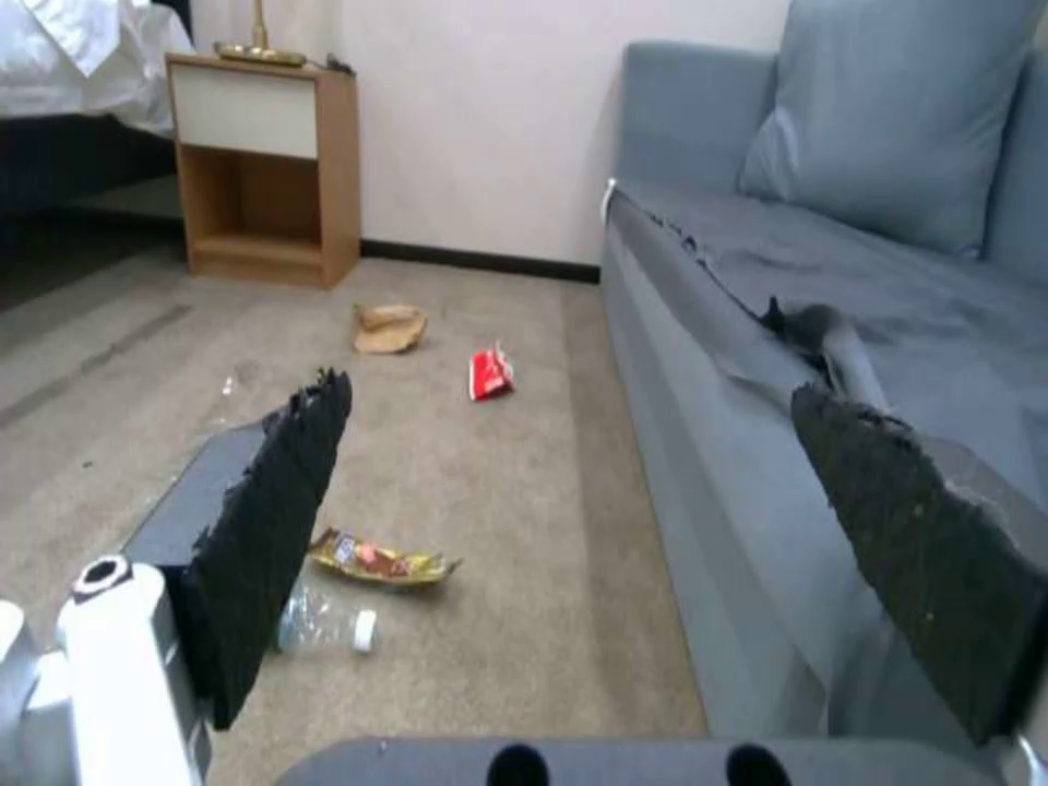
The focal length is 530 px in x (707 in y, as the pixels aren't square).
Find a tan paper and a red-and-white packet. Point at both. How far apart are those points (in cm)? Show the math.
Tan paper: pixel (388, 329), depth ~ 125.6 cm
Red-and-white packet: pixel (489, 367), depth ~ 116.7 cm
Offset in the image plane ~ 25.7 cm
Depth offset = 125.6 - 116.7 = 8.9 cm
Distance = sqrt(offset in the image plane**2 + depth offset**2) = sqrt(25.7**2 + 8.9**2) = 27.2 cm
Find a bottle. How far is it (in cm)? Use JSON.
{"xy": [311, 623], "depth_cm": 62.7}
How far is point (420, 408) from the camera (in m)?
1.05
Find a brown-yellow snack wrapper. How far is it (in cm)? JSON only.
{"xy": [336, 549], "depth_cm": 70.3}
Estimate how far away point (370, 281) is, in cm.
162.6
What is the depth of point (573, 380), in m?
1.23
